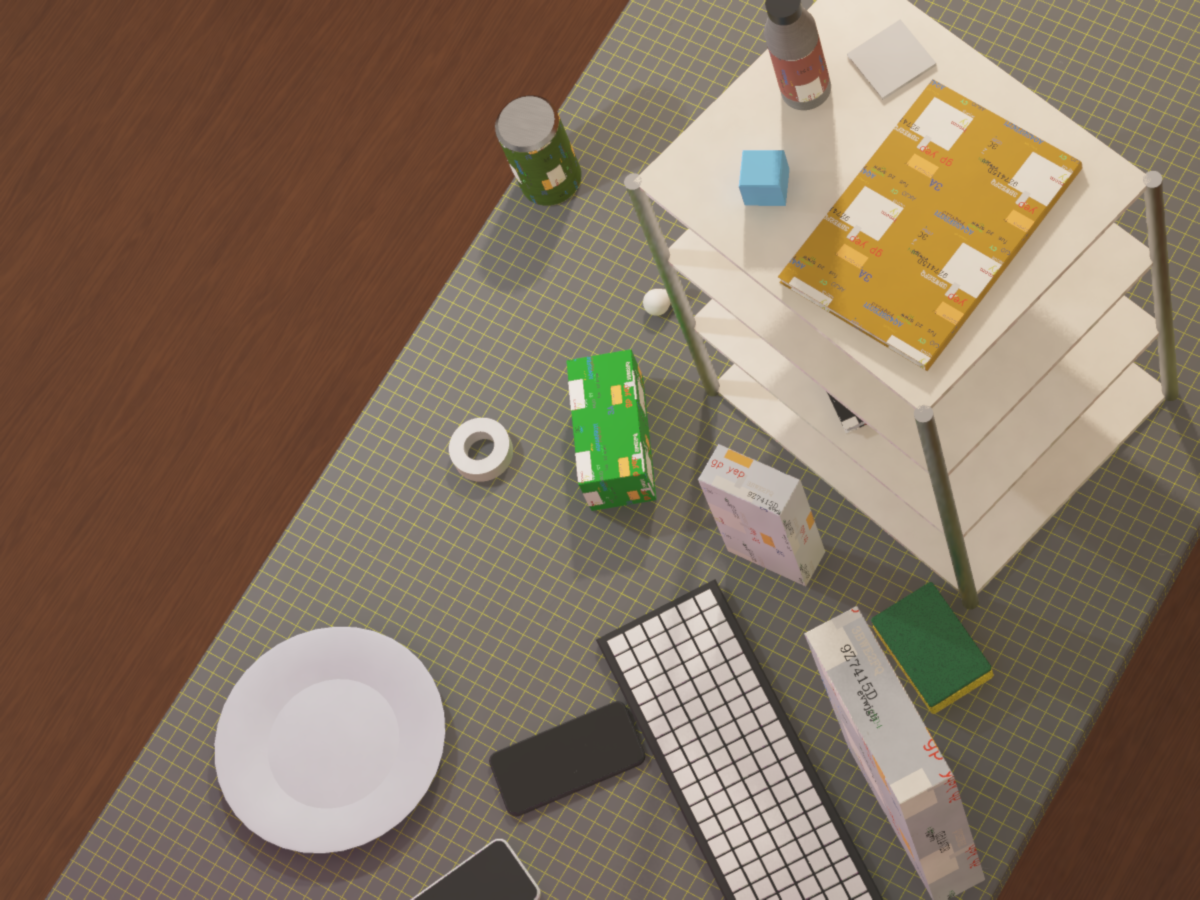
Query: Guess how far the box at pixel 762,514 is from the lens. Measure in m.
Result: 2.95 metres
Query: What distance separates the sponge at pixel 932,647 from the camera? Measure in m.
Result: 3.01 metres
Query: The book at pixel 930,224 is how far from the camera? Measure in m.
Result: 2.72 metres
